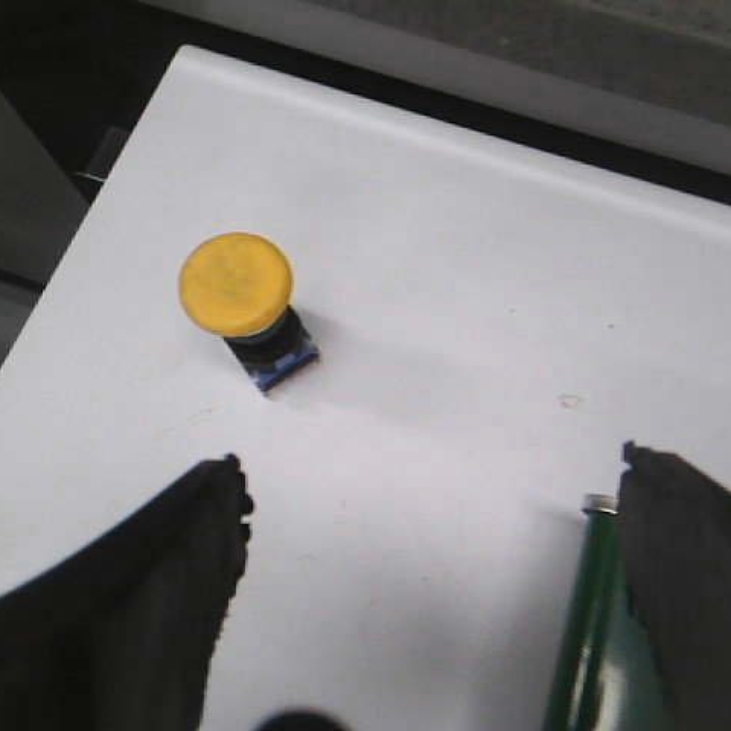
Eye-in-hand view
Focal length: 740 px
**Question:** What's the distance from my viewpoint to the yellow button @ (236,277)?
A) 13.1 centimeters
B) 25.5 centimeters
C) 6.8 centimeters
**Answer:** B) 25.5 centimeters

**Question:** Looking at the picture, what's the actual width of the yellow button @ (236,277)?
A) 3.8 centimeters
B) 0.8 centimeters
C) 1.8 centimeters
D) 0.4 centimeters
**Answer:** A) 3.8 centimeters

